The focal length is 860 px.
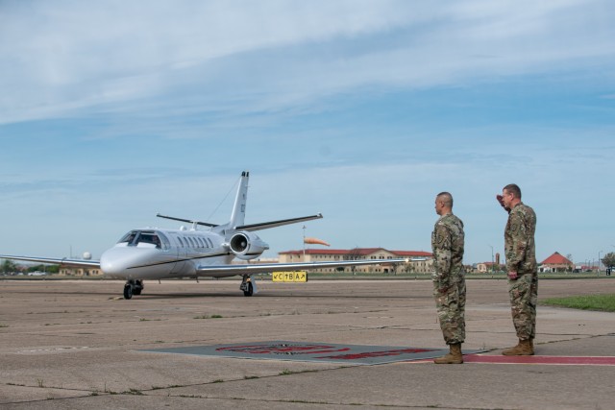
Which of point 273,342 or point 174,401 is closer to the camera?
point 174,401

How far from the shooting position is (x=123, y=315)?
19.7m

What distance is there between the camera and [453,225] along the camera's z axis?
10188mm

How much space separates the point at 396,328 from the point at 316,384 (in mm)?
7594

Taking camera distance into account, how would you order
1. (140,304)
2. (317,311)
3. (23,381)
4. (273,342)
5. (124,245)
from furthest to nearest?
(124,245)
(140,304)
(317,311)
(273,342)
(23,381)

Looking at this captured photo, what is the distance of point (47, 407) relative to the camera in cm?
675

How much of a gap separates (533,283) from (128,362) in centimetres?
502

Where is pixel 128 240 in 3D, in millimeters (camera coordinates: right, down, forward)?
(-6768, 1343, 32500)

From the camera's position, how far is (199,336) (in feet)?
45.0

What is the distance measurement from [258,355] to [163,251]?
2337 cm

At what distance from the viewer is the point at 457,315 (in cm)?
997

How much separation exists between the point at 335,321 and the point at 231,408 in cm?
1099

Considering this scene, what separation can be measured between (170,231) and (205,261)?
3.03 metres

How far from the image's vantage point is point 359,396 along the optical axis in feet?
24.2

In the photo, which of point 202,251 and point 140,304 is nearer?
point 140,304

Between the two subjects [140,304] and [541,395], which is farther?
[140,304]

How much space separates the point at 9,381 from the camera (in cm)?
826

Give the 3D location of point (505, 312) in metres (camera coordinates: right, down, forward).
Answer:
(4.82, 2.61, 20.91)

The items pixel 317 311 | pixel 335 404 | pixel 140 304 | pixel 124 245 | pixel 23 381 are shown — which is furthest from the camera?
pixel 124 245

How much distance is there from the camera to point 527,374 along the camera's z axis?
8711 millimetres

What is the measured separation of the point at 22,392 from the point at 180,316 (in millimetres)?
11948

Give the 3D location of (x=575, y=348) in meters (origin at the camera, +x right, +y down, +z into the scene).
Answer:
(3.60, 1.93, 11.58)

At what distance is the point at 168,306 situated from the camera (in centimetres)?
2422
